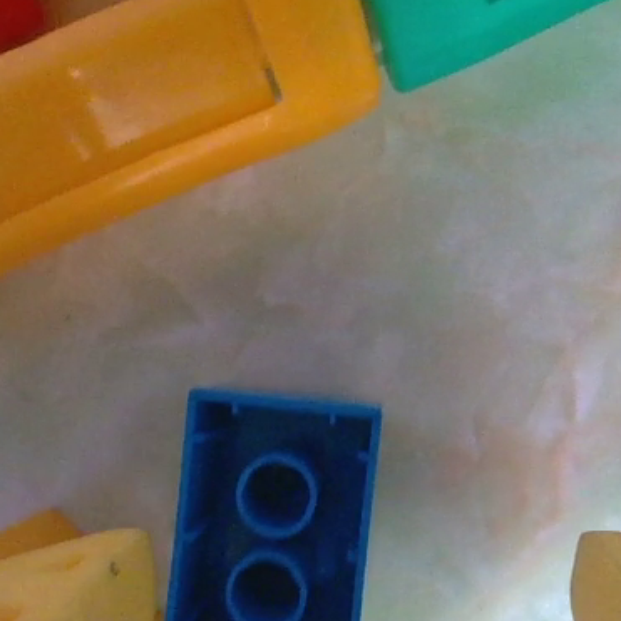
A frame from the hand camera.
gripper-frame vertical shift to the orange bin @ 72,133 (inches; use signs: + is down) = -2.0
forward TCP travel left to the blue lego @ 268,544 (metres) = 0.012
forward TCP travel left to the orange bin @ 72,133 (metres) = 0.025
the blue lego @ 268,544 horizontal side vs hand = left
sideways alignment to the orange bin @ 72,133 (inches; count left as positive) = 1.6
